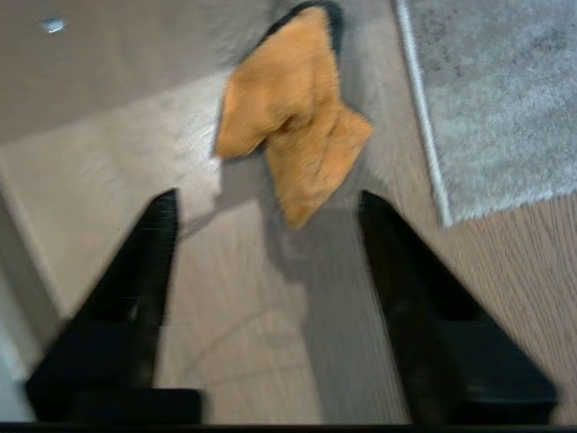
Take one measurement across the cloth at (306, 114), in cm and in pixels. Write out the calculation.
Actual size ≈ 12.8 cm
Edge pixels: (245, 57), (355, 160)
Apparent size = √((355 - 245)² + (160 - 57)²) = 151 px
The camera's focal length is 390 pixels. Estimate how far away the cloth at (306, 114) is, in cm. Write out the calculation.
Distance from the camera = focal length · actual size / apparent size = 390 · 12.8 / 151 = 33.1 cm
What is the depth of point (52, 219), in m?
0.392
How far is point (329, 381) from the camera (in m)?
0.428
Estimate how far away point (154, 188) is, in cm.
37.6
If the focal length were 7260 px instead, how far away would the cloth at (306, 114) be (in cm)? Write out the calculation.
Distance from the camera = focal length · actual size / apparent size = 7260 · 12.8 / 151 = 615.4 cm
